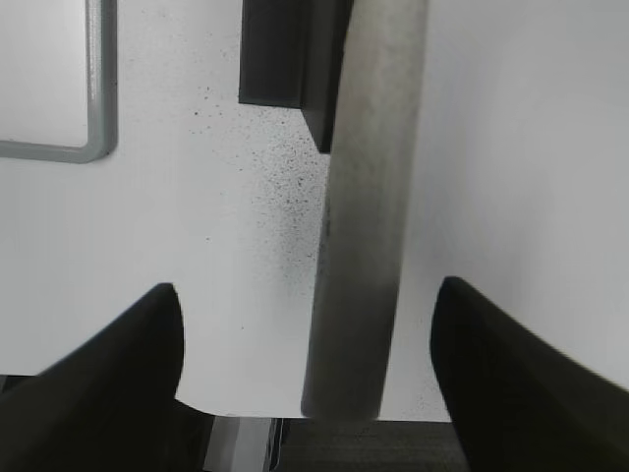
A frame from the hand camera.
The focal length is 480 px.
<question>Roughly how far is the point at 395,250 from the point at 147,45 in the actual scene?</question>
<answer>~172 millimeters</answer>
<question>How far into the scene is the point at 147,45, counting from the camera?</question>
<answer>~219 millimeters</answer>
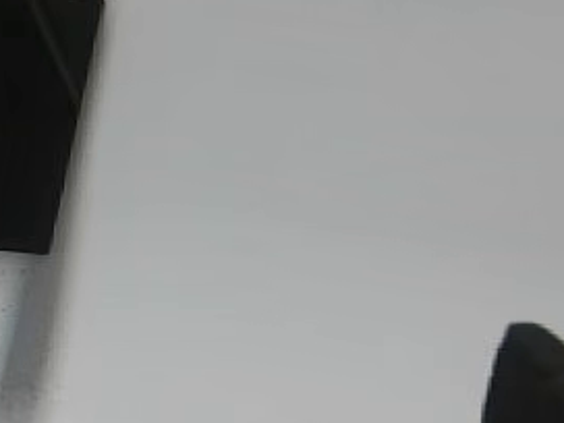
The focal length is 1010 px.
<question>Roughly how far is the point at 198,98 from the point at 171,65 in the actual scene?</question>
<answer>~24 millimeters</answer>
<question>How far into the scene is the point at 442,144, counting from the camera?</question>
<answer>~457 millimeters</answer>
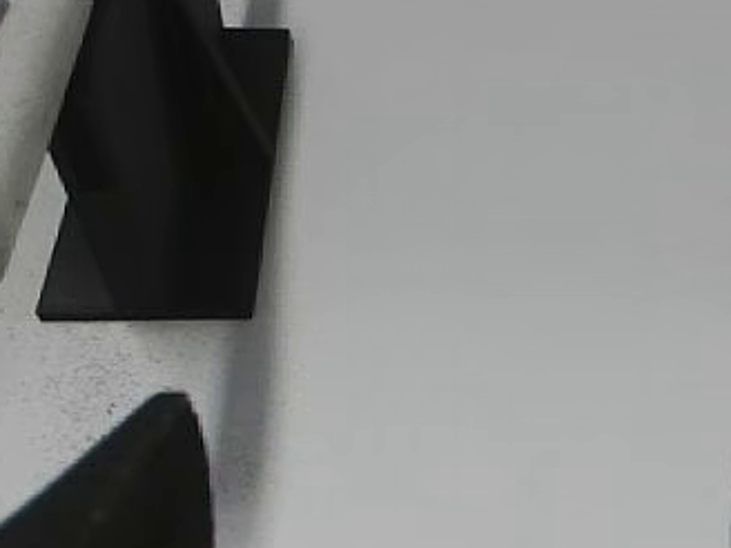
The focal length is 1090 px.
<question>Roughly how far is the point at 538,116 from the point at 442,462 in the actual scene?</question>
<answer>~166 millimeters</answer>
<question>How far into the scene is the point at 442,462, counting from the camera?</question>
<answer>~374 millimeters</answer>
